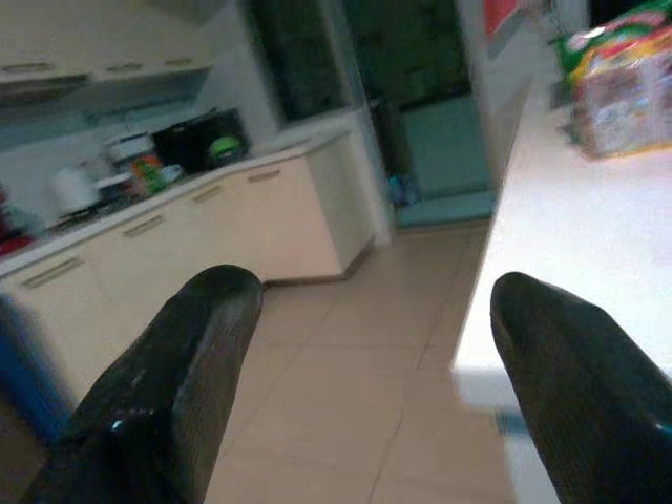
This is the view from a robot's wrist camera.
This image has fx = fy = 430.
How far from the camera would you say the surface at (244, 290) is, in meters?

0.093 m

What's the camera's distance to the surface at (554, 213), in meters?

0.449 m

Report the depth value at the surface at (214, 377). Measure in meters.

0.074 m

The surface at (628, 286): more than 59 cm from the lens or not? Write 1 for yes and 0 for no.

0

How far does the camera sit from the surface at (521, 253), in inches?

15.3 in

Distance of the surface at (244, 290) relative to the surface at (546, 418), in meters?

0.064 m

